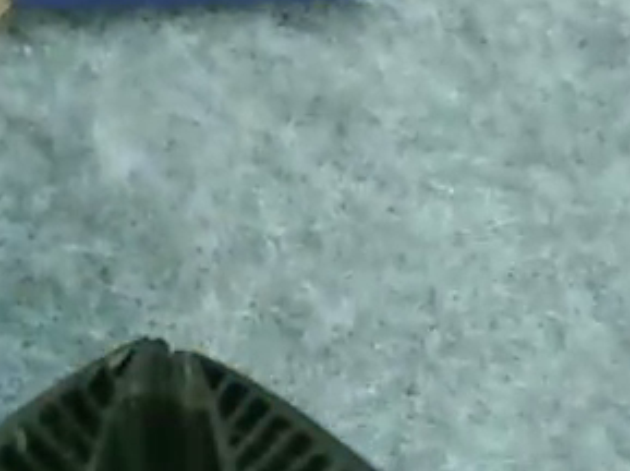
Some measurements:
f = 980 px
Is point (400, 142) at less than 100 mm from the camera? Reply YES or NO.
NO
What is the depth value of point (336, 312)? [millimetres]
166 mm
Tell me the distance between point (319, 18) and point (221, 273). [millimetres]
53 mm
